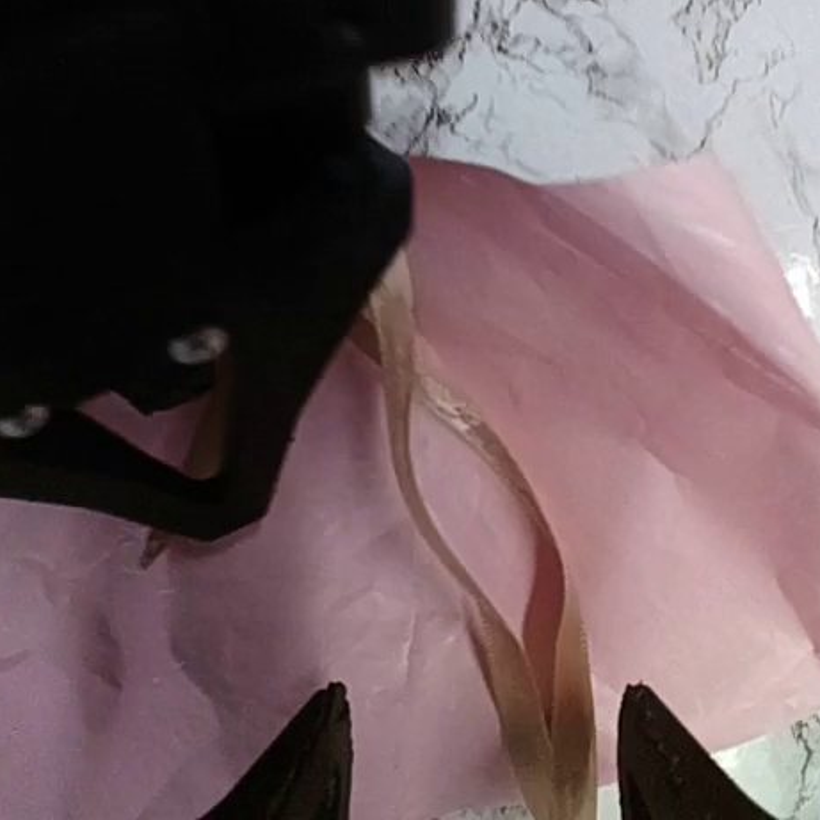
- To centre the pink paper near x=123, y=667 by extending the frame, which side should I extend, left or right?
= left
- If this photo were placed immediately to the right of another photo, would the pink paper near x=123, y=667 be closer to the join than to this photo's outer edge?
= yes
